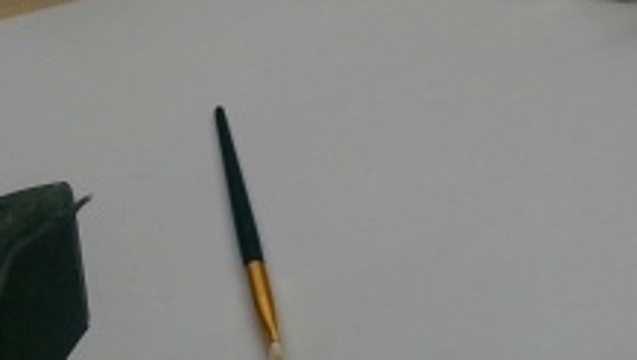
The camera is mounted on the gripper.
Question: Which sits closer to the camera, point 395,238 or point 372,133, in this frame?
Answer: point 395,238

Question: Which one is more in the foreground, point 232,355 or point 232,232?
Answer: point 232,355

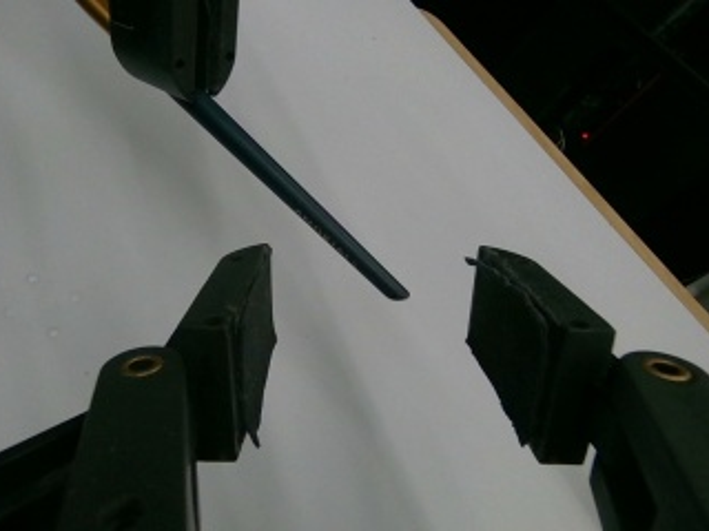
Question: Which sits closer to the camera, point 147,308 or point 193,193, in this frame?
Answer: point 147,308

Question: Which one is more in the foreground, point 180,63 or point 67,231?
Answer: point 180,63

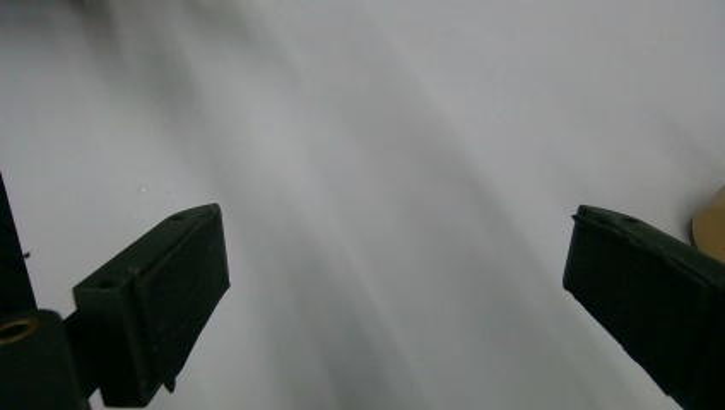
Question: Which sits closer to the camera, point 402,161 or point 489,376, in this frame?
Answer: point 489,376

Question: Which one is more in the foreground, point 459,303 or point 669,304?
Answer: point 669,304

